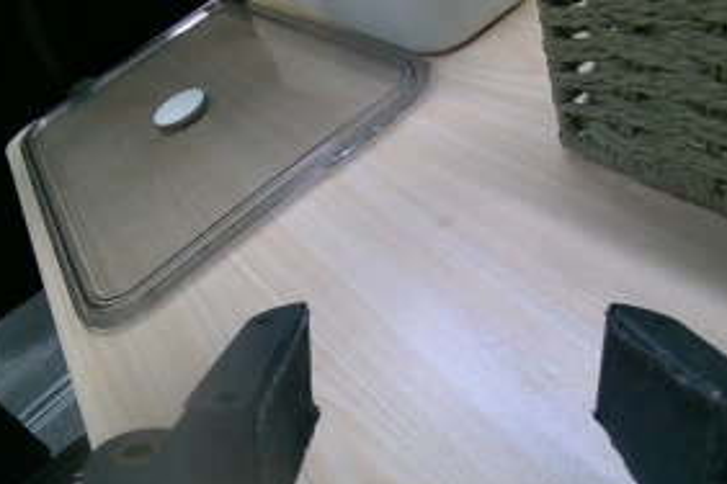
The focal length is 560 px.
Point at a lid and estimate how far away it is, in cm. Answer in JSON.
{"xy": [248, 99], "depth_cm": 33.1}
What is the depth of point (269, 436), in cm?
7.7
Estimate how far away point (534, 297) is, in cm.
17.3
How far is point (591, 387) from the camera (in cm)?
14.9
